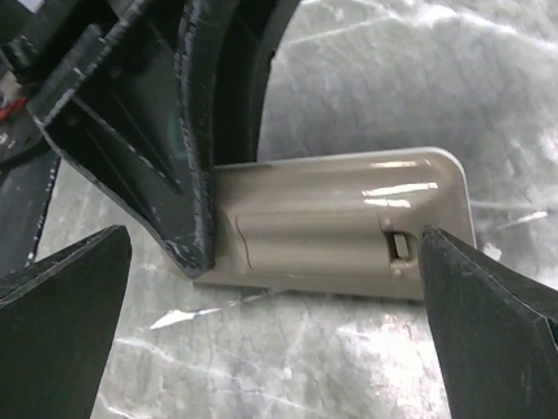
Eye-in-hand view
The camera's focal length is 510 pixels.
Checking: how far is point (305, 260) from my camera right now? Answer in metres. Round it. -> Approx. 0.18 metres
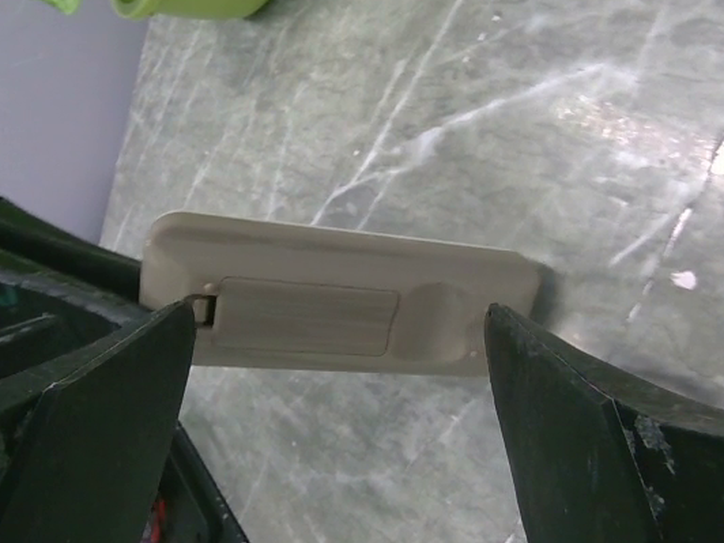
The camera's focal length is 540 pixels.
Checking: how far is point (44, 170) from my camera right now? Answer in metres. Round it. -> Approx. 0.54 metres
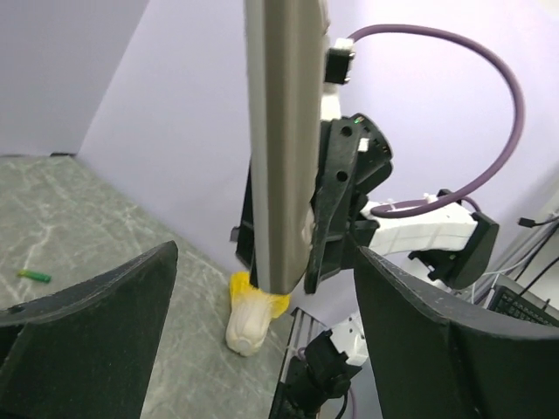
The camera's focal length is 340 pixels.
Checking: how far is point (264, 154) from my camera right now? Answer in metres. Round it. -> Approx. 0.12 metres
